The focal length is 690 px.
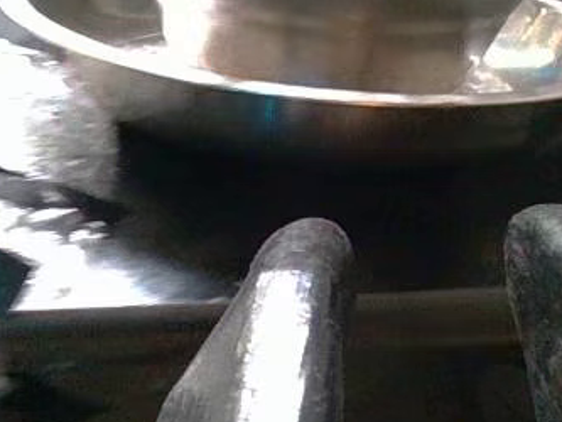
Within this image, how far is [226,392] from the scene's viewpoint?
2.40 inches

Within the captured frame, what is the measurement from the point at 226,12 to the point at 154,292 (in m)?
0.10

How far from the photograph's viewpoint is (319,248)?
0.274ft

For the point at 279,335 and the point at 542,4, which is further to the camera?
the point at 542,4

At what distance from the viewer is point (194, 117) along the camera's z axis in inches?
6.44

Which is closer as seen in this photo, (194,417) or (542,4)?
(194,417)

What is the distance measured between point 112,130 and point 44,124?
1.6 centimetres

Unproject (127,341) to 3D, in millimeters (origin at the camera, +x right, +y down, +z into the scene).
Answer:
(-28, 24, 123)

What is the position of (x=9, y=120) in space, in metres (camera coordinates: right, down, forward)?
(-0.061, -0.020, 0.156)

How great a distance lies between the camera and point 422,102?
0.16 metres

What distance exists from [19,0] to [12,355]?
9.8 centimetres

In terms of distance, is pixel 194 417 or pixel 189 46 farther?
pixel 189 46

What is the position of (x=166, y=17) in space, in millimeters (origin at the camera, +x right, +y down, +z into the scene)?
(-37, -63, 220)

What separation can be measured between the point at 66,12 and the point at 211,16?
0.06m

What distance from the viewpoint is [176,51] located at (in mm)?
224

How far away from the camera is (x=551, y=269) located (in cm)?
7.7

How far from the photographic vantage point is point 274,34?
19.6cm

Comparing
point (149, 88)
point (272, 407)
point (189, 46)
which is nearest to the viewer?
point (272, 407)

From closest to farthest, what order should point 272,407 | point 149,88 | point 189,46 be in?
1. point 272,407
2. point 149,88
3. point 189,46

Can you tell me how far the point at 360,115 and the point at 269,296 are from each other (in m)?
0.09

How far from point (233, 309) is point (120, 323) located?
0.05 m

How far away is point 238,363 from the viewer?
0.06 m

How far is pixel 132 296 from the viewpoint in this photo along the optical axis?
5.10 inches
